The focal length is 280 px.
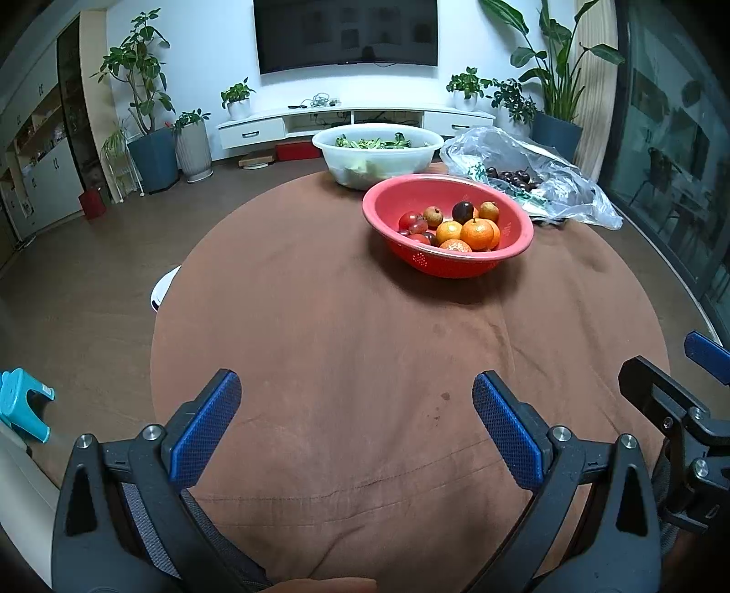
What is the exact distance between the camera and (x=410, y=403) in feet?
0.683

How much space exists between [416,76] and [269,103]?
1182 mm

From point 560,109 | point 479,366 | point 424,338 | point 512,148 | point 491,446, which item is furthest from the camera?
point 560,109

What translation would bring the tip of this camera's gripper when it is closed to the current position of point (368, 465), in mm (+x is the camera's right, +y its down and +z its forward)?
(8, 86, 43)

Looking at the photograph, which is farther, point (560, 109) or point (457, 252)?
point (560, 109)

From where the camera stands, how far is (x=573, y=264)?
0.331m

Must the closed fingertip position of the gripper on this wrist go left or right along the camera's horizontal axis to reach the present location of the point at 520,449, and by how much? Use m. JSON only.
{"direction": "right", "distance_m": 0.050}

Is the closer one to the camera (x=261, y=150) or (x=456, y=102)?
(x=456, y=102)

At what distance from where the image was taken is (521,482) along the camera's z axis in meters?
0.060

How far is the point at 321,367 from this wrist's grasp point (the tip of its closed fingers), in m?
0.113

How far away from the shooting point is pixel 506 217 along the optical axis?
33.1cm

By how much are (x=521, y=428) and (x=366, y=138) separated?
65.1 cm

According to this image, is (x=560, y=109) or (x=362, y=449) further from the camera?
(x=560, y=109)

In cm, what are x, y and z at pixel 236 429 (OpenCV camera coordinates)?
(-9.6, 10.7, 19.1)

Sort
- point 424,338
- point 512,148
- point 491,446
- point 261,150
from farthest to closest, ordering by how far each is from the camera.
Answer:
point 261,150 → point 512,148 → point 424,338 → point 491,446

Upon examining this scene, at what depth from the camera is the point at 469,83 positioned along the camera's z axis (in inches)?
61.41

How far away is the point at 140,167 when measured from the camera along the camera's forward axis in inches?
70.54

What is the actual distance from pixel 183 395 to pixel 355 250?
10.26 inches

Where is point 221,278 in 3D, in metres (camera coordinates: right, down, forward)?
(-0.171, -0.019, 0.325)

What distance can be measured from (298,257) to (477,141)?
0.393 m

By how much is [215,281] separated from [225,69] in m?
2.278

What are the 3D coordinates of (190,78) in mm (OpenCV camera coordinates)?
(-1365, -1765, 1486)

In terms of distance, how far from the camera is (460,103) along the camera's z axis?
5.598 ft

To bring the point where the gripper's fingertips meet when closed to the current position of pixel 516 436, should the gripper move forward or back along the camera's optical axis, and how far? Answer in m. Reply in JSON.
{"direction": "back", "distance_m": 0.060}

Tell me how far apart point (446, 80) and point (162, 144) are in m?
2.328

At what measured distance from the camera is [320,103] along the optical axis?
71.97 inches

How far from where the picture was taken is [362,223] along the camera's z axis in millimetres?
409
